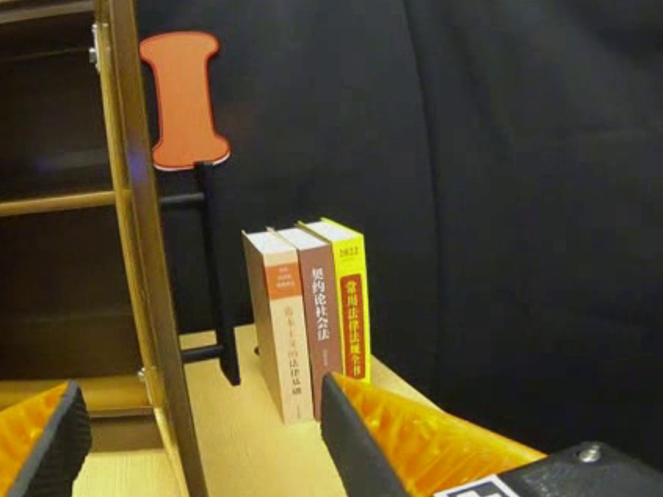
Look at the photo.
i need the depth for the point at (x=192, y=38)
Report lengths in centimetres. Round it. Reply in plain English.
About 94 centimeters from the camera.

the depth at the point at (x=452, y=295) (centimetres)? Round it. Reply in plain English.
Depth: 125 centimeters.

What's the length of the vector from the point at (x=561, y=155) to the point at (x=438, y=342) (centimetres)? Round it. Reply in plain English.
roughly 63 centimeters

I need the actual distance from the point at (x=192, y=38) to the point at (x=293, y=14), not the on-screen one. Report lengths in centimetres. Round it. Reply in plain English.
My estimate is 25 centimeters.

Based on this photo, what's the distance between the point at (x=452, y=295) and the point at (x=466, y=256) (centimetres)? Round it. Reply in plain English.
Somewhere around 13 centimeters.

